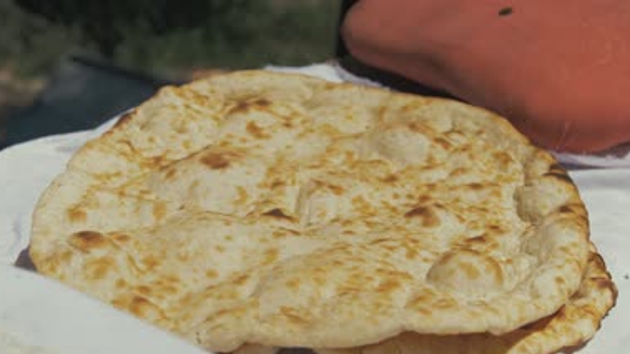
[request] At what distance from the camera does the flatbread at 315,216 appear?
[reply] Approximately 88.0 cm
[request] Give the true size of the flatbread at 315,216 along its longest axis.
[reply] Approximately 30.0 cm
